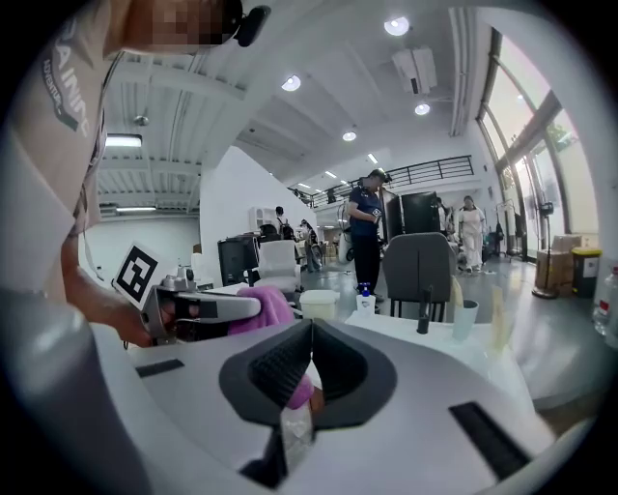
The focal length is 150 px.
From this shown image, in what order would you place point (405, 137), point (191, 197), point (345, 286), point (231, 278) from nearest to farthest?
point (231, 278) < point (345, 286) < point (191, 197) < point (405, 137)

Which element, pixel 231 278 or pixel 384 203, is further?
pixel 231 278

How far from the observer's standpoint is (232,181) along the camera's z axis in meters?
3.133

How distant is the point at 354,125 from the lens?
5.019m

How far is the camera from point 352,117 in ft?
15.045

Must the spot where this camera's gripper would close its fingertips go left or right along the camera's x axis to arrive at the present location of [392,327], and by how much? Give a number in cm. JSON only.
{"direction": "right", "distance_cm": 31.5}

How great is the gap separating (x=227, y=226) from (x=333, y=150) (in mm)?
6335

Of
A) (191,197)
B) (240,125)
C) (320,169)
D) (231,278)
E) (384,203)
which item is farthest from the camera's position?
(320,169)

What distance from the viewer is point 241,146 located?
5.546 meters

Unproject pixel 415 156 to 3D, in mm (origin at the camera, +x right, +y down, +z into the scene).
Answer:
(4070, -3650, 4443)

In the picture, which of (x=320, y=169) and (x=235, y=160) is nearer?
(x=235, y=160)

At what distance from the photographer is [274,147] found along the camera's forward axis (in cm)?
632.7

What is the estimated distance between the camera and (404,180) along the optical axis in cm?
491.9

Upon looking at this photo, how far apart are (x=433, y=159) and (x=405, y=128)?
1.697m

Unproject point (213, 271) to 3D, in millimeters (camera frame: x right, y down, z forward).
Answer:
(-1687, 384, 2201)

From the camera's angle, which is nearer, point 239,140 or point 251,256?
point 251,256

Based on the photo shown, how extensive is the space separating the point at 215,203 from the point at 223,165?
140.9 centimetres

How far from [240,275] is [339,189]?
6.880 m

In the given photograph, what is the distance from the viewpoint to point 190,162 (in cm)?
210.2

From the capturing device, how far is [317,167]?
717.5cm

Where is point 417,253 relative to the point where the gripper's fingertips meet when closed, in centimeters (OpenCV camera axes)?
(59.0, -2.5, 59.7)

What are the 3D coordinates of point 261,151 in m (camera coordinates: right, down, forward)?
(-2.602, -4.959, 6.370)

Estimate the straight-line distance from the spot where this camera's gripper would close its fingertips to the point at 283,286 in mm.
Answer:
1346

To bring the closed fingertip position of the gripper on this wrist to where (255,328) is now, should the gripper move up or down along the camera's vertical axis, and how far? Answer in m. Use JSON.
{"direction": "down", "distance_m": 0.050}

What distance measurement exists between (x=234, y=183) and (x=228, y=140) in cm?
178.6

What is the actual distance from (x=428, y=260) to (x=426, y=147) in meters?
6.448

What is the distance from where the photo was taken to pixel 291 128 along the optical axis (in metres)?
5.206
